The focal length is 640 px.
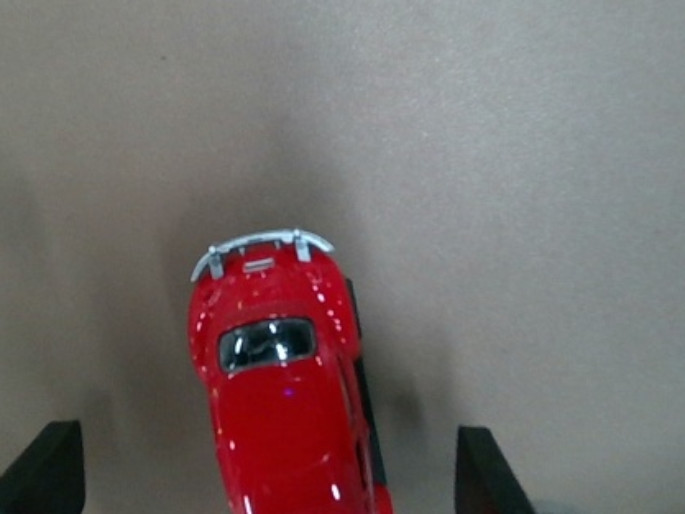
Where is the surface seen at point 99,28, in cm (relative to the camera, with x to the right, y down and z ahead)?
(-6.9, -6.4, 17.2)

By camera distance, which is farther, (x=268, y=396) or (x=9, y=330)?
(x=9, y=330)

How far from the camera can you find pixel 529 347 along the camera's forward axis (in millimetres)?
192

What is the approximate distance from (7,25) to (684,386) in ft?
0.73

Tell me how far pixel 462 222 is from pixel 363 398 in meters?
0.06

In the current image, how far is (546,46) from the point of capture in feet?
0.58

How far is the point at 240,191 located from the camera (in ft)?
0.59

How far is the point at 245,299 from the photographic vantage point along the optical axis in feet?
0.52

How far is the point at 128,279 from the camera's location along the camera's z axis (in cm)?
18.5

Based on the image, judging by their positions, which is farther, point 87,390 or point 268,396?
point 87,390

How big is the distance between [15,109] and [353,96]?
0.318 ft

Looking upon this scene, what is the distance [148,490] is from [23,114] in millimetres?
118

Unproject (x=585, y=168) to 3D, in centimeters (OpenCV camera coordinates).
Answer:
(7.0, -2.6, 18.4)

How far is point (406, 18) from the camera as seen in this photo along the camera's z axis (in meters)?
0.17

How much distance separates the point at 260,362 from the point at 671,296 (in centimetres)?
12.3

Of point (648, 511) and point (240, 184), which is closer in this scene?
point (240, 184)

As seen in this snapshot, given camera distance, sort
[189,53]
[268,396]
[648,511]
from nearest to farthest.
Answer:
[268,396]
[189,53]
[648,511]

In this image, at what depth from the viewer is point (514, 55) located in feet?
0.58

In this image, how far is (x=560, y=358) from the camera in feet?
0.63

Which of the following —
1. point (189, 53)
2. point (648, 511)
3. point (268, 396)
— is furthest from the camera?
point (648, 511)

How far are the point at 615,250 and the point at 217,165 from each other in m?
0.12

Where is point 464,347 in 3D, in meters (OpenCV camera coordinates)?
(0.036, 0.026, 0.191)

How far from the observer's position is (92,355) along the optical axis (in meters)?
0.19
